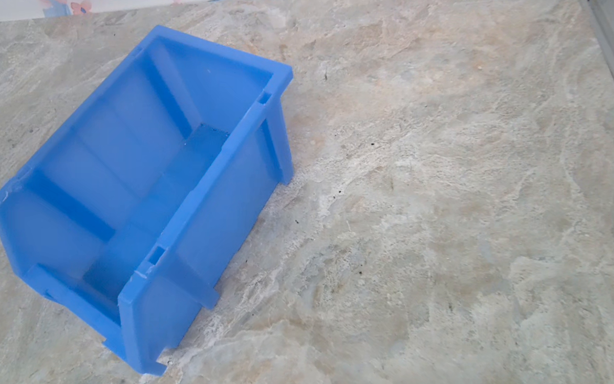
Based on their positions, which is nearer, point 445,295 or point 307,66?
point 445,295

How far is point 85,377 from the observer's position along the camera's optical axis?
302mm

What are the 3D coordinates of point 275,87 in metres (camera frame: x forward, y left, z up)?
(0.281, 0.026, 0.076)

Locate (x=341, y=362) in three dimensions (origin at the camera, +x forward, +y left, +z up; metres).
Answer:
(0.284, -0.027, -0.130)

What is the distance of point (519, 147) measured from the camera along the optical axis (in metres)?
0.36

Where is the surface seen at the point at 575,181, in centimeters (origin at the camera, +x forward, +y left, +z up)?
(33.5, -25.1, 0.9)

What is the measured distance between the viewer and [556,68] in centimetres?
40.1

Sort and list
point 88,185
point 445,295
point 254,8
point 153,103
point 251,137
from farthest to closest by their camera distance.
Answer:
1. point 254,8
2. point 153,103
3. point 88,185
4. point 445,295
5. point 251,137

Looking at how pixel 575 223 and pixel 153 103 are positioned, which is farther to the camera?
pixel 153 103

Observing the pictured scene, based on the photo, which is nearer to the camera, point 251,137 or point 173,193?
point 251,137

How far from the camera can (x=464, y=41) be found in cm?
43.8

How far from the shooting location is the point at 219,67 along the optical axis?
1.058 ft

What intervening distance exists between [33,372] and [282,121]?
0.31 meters

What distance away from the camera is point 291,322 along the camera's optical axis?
0.996 feet

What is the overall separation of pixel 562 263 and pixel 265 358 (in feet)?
0.86

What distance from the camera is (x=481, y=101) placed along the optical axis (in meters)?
0.39

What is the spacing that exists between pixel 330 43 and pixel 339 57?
0.094 ft

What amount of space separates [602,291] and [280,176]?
0.29 metres

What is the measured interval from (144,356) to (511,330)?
28.0cm

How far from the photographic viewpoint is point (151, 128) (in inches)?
14.26

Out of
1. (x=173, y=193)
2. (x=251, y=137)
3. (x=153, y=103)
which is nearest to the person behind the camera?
(x=251, y=137)

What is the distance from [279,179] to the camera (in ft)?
1.19

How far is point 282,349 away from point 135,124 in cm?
24.2
